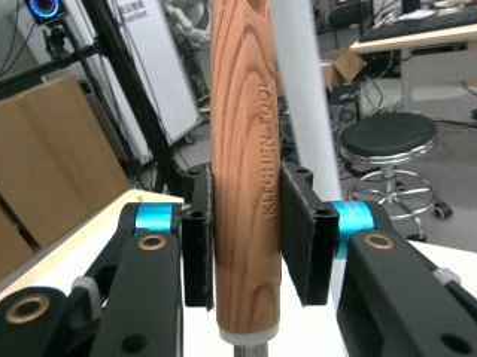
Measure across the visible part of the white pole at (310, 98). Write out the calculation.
True size: about 2.0 cm
Edges: (286, 103), (326, 96)
Size in the image = sqrt((326 - 286)^2 + (103 - 96)^2) = 41 px
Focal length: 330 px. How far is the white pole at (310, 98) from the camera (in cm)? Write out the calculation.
Depth = focal length * true size / size in the image = 330 * 2.0 / 41 = 16.1 cm
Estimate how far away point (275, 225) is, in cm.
9.6
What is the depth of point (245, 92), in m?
0.10
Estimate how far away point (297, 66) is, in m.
0.15
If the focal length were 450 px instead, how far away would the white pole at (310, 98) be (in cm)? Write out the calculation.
Depth = focal length * true size / size in the image = 450 * 2.0 / 41 = 22.0 cm
